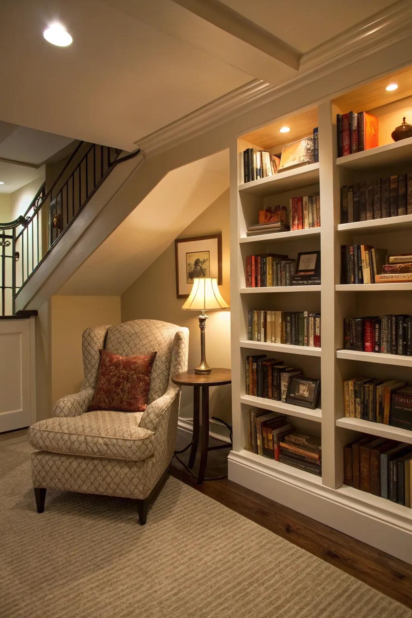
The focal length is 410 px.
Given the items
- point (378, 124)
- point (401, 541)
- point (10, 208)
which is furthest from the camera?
point (10, 208)

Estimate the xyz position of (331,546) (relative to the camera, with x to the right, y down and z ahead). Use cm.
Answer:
(61, 116, 201)

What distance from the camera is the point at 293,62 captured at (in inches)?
82.7

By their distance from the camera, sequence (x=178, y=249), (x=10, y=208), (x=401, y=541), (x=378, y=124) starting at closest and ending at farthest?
(x=401, y=541) < (x=378, y=124) < (x=178, y=249) < (x=10, y=208)

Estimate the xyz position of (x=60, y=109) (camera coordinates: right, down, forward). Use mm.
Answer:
(-923, -1261, 2604)

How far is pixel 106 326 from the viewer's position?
3.33 meters

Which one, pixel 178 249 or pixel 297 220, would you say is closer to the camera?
pixel 297 220

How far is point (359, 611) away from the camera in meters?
1.60

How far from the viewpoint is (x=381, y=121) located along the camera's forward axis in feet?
7.37

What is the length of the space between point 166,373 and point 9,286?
12.5ft

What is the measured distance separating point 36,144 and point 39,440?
3.77 meters

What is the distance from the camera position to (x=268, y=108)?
2.44 meters

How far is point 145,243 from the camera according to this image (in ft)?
12.1

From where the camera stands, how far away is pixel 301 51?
2080 mm

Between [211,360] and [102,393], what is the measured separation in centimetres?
98

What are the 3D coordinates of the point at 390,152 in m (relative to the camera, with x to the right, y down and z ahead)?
(0.88, -0.75, 1.97)

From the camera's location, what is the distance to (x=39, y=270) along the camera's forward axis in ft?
13.4

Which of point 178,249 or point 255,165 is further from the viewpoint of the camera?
point 178,249

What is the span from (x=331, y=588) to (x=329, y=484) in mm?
544

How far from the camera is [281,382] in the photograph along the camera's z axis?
259cm

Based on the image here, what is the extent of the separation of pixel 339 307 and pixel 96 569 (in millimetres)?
1736

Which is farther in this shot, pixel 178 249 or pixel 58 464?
pixel 178 249

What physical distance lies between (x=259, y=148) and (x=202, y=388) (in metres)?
1.74
